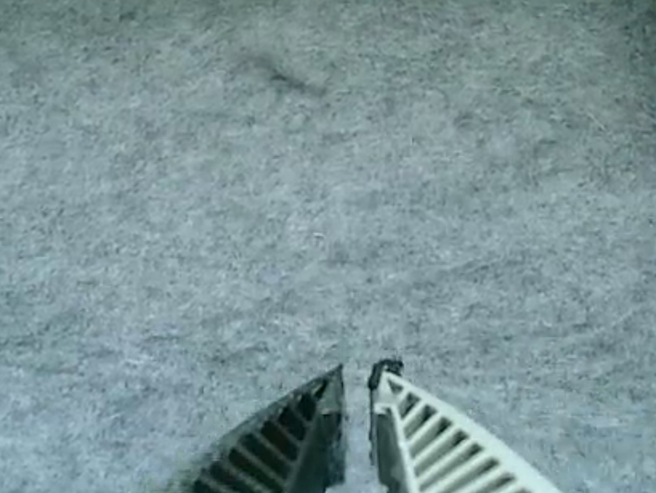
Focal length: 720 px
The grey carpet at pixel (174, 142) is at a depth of 10 in.
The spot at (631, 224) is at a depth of 8 in.
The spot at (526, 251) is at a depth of 8 in.
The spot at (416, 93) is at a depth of 10 in.
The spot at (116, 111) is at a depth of 10 in.
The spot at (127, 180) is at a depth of 10 in.
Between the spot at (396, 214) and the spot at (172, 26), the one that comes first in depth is the spot at (396, 214).
